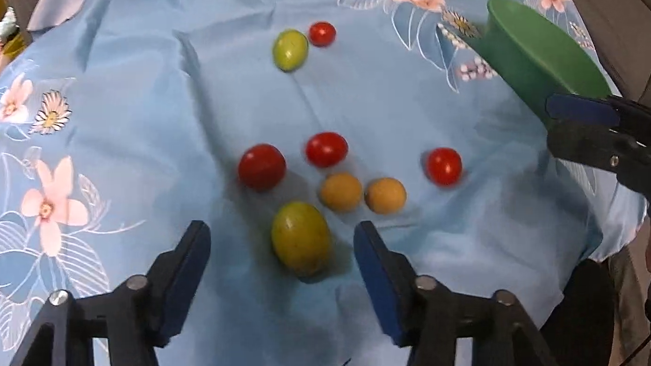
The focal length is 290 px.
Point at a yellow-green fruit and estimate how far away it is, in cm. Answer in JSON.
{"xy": [300, 239], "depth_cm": 14.7}
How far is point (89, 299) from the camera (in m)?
0.063
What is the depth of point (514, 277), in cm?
13.4
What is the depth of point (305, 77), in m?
0.261
